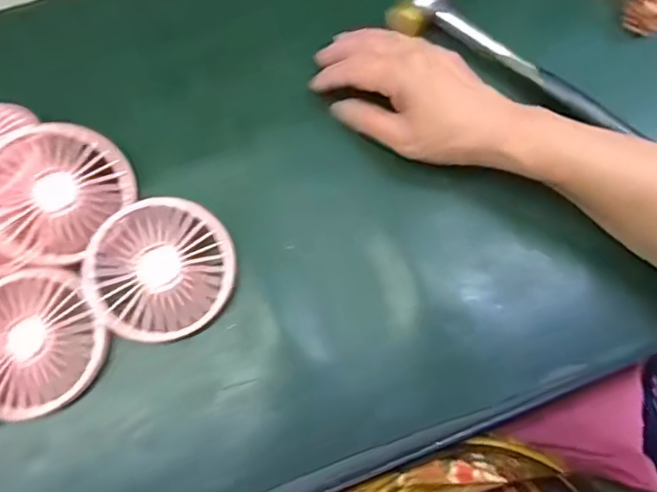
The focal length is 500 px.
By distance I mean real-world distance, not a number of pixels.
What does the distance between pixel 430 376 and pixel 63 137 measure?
28.4cm

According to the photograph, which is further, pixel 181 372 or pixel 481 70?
pixel 481 70

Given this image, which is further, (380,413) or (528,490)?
(380,413)

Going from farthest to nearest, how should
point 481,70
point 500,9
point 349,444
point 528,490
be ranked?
point 500,9 → point 481,70 → point 349,444 → point 528,490

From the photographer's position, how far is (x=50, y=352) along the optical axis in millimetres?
305

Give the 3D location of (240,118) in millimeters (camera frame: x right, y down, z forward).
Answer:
(-69, -99, 388)

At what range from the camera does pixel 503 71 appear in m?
0.365

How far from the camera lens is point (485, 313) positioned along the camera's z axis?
0.332 metres

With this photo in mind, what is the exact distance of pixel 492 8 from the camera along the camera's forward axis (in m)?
0.566

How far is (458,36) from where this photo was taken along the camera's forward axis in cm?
36.9

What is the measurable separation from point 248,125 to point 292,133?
0.115ft

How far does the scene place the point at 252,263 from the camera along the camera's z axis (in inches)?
13.52

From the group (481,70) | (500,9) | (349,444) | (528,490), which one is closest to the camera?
(528,490)

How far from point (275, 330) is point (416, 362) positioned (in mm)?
95

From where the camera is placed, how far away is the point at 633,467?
471 mm

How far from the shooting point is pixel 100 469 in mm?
300

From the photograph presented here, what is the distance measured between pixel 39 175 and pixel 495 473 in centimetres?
35.5

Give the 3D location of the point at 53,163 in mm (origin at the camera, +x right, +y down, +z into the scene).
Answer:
(-176, -53, 320)

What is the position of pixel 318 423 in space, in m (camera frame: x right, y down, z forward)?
(-0.006, 0.110, 0.309)

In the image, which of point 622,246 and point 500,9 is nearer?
point 622,246

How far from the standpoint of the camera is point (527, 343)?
12.90 inches

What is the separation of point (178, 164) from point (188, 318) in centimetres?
12.0

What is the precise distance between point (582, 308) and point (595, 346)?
0.026 metres
